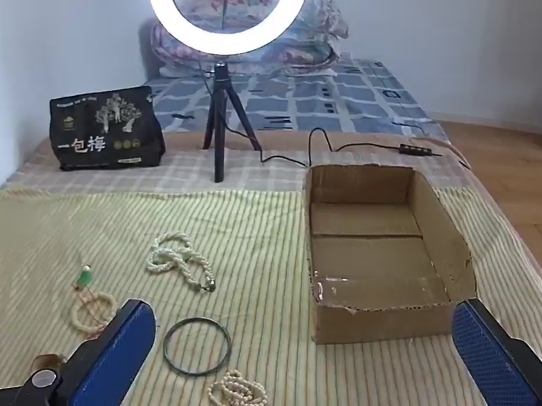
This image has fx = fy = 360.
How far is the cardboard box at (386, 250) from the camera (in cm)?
43.7
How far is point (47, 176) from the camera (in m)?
0.588
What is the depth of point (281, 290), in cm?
39.1
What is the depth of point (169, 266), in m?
0.409
